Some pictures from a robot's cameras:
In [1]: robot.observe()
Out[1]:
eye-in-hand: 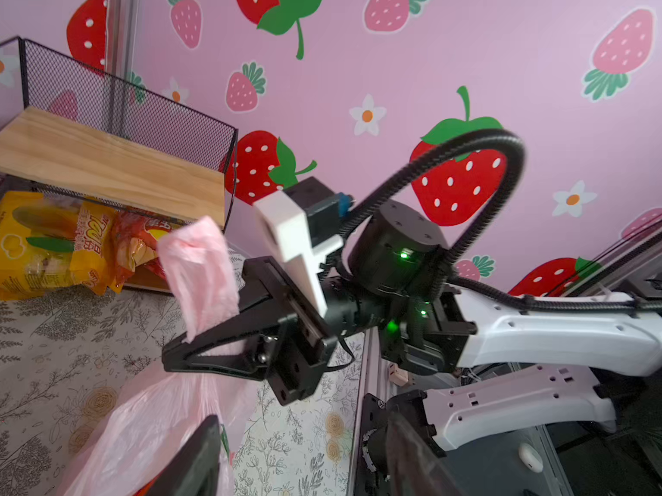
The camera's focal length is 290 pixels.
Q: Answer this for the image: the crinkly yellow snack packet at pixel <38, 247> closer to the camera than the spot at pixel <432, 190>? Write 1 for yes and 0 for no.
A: 1
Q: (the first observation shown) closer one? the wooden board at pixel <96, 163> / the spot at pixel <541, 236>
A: the wooden board at pixel <96, 163>
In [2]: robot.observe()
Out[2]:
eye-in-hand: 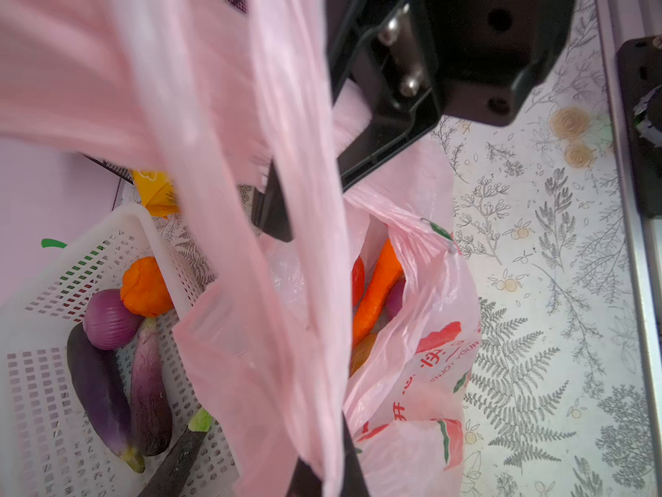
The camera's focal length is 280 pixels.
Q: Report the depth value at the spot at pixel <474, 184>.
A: 34.1 centimeters
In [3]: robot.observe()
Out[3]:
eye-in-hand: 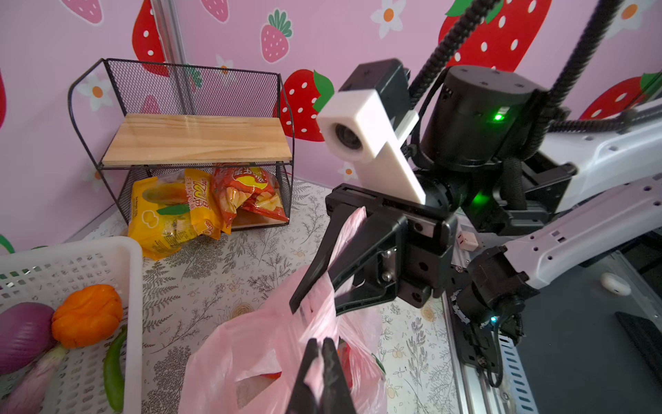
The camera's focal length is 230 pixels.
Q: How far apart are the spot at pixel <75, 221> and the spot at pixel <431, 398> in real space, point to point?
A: 70.4 centimeters
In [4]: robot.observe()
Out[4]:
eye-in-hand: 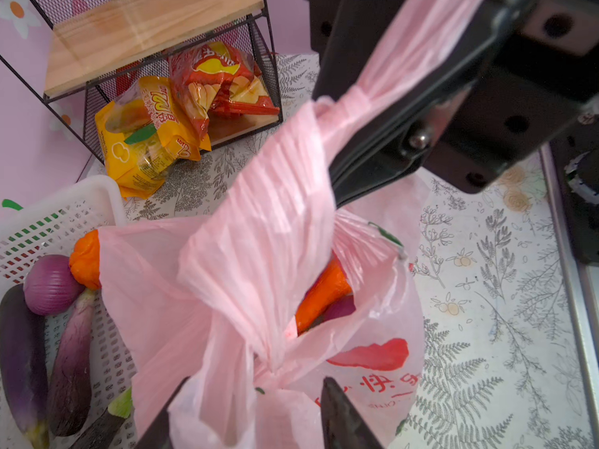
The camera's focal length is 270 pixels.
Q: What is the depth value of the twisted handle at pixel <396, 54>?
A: 7.1 centimeters
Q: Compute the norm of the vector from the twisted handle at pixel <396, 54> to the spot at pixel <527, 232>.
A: 38.0 centimeters
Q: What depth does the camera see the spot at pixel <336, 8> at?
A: 10.3 centimeters
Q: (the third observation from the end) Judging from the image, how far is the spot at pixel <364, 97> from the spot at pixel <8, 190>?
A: 52.9 centimeters
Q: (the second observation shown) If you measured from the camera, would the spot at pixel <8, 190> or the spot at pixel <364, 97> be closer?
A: the spot at pixel <364, 97>
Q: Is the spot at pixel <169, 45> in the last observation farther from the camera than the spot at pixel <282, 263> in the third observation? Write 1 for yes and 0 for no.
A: 0
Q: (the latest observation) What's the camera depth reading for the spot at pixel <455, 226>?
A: 36.7 centimeters
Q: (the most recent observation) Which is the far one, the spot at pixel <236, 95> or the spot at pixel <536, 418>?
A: the spot at pixel <236, 95>
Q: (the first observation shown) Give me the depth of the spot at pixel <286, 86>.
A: 53.9 centimeters
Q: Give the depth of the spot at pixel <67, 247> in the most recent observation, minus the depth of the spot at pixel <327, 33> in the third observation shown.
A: -14.6 centimeters
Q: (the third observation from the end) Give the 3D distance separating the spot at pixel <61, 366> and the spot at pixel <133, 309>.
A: 15.1 centimeters
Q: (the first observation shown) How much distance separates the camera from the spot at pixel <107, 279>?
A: 38.5 centimeters
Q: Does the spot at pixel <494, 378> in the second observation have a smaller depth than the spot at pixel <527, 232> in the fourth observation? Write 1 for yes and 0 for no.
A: 1
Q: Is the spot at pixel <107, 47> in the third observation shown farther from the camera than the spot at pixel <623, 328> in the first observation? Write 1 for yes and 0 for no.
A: 1
